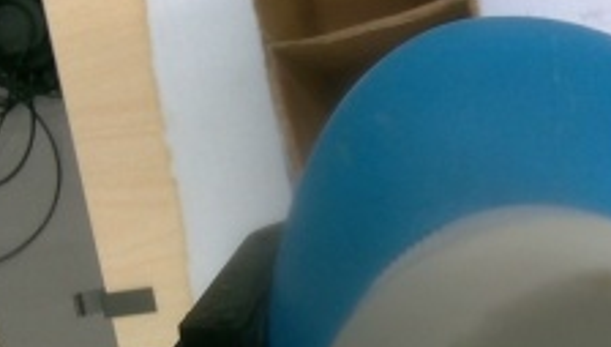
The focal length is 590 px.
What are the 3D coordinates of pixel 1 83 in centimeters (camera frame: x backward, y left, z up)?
(-123.9, 55.8, 16.4)

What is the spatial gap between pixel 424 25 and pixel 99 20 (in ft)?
0.998

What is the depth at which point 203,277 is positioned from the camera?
1.582ft

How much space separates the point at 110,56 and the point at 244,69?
0.109 m

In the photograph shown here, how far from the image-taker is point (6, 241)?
4.098 feet

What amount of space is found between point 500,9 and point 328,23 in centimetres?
12.4

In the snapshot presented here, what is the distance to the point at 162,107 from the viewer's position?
484 mm

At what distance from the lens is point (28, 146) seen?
1.228 m

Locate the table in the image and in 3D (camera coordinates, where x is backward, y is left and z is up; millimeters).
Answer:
(167, 129), at (-484, 102, 32)

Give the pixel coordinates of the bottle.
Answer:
[516, 151]

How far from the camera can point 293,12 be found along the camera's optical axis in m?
0.364

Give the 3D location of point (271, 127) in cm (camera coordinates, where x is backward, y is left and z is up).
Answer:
(-46.1, 2.4, 3.4)

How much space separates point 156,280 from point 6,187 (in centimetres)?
86.9

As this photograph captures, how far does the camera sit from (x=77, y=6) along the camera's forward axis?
1.648 ft

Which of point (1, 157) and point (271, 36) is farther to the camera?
point (1, 157)

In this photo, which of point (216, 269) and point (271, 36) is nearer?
point (271, 36)

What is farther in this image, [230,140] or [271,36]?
[230,140]

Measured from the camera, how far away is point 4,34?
1.236 metres

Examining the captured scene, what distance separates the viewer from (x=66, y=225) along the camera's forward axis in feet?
3.981
